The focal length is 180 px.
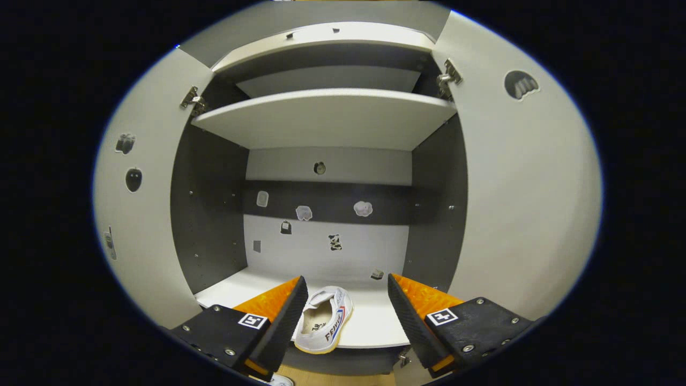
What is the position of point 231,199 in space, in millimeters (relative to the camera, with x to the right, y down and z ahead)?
(-320, 8, 413)

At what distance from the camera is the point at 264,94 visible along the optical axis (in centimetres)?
37.4

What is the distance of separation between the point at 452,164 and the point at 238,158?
1.715 ft

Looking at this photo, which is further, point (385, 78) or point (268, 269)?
point (268, 269)

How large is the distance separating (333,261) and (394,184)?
0.971 ft

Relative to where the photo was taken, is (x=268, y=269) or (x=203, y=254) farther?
(x=268, y=269)

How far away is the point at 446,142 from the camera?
23.9 centimetres

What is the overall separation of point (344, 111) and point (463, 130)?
18.3 centimetres

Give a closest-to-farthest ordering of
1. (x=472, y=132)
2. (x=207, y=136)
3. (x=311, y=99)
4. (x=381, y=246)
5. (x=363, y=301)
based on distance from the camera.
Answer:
(x=472, y=132), (x=311, y=99), (x=207, y=136), (x=363, y=301), (x=381, y=246)

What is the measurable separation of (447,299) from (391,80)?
1.516 feet

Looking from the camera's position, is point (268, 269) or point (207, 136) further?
point (268, 269)

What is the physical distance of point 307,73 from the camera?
0.299 metres

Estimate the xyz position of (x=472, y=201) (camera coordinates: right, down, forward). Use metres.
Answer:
(0.140, 0.006, 0.149)

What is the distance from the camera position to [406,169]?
0.435 meters

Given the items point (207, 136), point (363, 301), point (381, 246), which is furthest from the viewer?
point (381, 246)

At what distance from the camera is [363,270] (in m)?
0.451

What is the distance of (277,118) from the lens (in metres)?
0.269

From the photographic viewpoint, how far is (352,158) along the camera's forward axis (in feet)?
1.468

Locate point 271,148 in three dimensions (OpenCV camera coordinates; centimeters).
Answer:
(-21.7, -16.7, 46.4)

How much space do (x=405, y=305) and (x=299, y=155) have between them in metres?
0.460

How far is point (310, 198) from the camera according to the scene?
1.507 ft

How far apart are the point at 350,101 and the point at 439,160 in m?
0.193

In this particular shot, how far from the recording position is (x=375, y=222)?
44.5 cm
